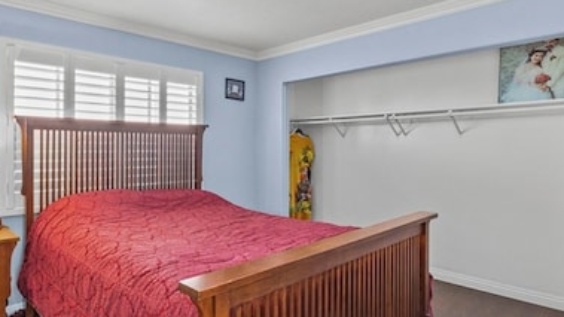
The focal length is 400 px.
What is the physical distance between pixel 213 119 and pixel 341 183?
1.72 metres

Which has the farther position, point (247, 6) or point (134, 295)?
point (247, 6)

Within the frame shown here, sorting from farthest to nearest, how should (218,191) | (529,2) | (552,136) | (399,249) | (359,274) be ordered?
1. (218,191)
2. (552,136)
3. (529,2)
4. (399,249)
5. (359,274)

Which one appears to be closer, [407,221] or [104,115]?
[407,221]

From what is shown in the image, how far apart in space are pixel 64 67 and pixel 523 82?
3808 millimetres

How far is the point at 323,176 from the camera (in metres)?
5.04

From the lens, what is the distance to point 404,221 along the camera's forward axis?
230 cm

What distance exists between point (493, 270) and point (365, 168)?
4.88ft

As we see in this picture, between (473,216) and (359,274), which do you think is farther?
(473,216)

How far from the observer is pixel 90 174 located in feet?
10.1

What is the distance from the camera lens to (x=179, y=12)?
321 cm

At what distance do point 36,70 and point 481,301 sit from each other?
4.08m

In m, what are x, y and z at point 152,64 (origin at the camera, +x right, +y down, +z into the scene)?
(-1.24, -0.89, 3.59)

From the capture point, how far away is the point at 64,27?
9.80ft

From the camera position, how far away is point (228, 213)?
312cm

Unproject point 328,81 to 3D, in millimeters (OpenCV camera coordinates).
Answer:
(524, -957, 5032)

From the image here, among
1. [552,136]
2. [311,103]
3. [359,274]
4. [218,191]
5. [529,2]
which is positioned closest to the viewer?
[359,274]

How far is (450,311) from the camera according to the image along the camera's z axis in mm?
3427

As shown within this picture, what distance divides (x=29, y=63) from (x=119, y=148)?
38.4 inches

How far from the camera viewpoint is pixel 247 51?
15.0 feet

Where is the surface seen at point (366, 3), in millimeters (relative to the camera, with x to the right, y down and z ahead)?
(636, -1220, 3250)

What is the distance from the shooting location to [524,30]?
305 cm

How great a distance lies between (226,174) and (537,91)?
2.87 meters
